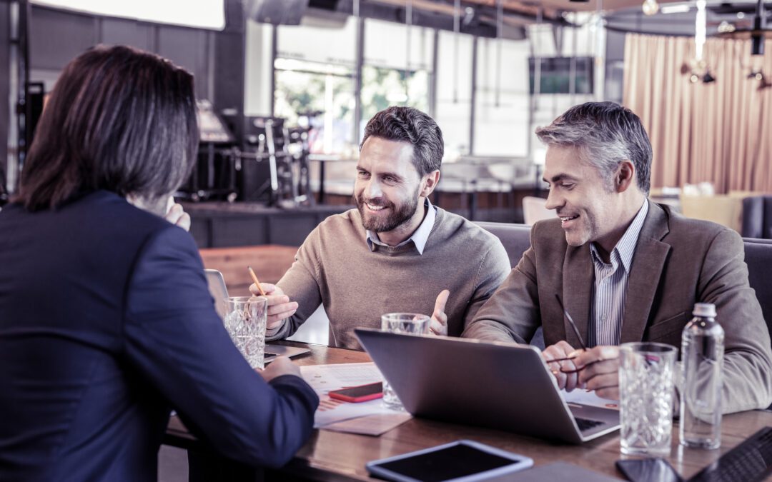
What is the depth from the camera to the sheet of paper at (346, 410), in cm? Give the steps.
Edge pixels: (314, 426), (389, 409)
Actual size across the view: about 15.7 cm
Apparent size = sqrt((389 - 314)^2 + (426 - 409)^2) = 77 px
Focal length: about 850 px
Depth = focal length * actual size / apparent size = 850 * 15.7 / 77 = 173.3 cm
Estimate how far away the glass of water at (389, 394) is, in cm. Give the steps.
Edge pixels: (402, 312), (402, 410)
Actual size across the view: about 18.1 cm
Apparent size = 410 - 312 = 98 px
Depth = focal length * actual size / apparent size = 850 * 18.1 / 98 = 157.0 cm
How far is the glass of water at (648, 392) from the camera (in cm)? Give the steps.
Edge pixels: (649, 342), (642, 455)
Actual size across the view: about 17.3 cm
Apparent size = sqrt((649 - 642)^2 + (455 - 342)^2) = 113 px
Depth = focal length * actual size / apparent size = 850 * 17.3 / 113 = 130.1 cm
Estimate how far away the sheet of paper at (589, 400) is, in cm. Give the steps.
Edge pixels: (561, 394), (617, 401)
Actual size across the view: about 10.8 cm
Apparent size = sqrt((617 - 561)^2 + (401 - 394)^2) = 56 px
Depth = focal length * actual size / apparent size = 850 * 10.8 / 56 = 163.9 cm
